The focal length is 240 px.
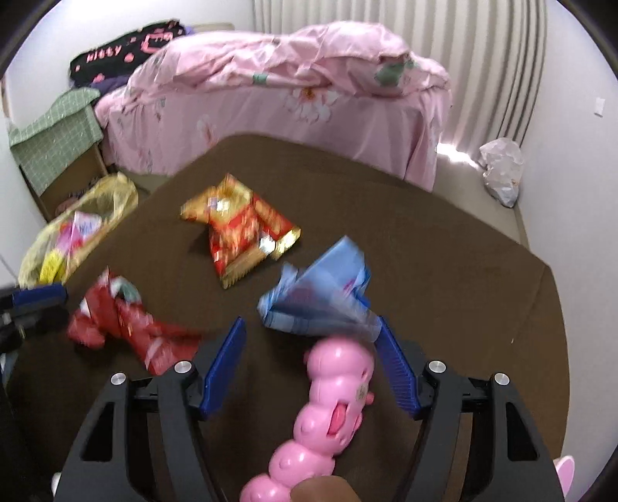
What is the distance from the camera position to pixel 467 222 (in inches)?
9.87

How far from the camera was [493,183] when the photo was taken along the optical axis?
116.8cm

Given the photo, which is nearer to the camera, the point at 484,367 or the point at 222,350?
the point at 222,350

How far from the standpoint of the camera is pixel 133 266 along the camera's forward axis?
0.528ft

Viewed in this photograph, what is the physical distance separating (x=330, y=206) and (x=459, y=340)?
6.69 inches

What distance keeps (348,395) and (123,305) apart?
14.0 centimetres

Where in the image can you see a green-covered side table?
(54, 136)

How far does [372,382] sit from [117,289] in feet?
0.57

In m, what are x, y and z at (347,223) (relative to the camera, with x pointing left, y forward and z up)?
(-0.035, 0.217, 0.033)

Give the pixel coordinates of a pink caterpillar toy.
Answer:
[328,406]

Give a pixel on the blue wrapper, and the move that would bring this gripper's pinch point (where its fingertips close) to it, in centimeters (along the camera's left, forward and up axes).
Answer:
[321,293], offset (-0.4, -2.5, 2.1)

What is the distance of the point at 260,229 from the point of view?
0.18m

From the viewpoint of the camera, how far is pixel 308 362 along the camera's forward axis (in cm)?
11.5

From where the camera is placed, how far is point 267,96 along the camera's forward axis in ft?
1.22

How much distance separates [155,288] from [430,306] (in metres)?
0.21

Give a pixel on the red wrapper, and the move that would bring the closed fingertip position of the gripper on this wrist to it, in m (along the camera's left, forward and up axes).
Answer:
(124, 323), offset (0.114, -0.020, -0.003)

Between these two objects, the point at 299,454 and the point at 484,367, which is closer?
the point at 299,454

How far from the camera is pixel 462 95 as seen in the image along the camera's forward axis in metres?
1.26

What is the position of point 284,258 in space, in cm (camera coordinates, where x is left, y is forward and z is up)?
(2.0, 18.3, 0.1)

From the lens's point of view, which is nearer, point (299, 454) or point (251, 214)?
point (299, 454)

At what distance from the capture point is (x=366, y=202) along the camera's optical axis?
241mm
